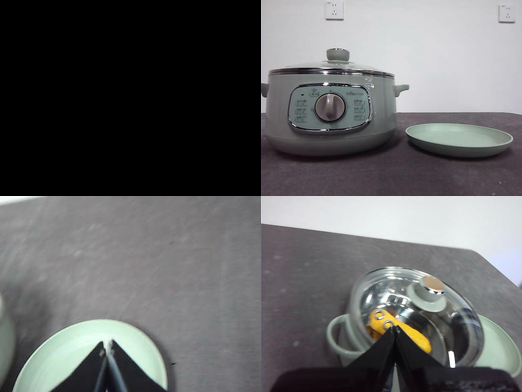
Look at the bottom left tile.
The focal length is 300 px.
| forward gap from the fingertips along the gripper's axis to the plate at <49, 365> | 24 centimeters. |
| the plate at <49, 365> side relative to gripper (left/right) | Left. |
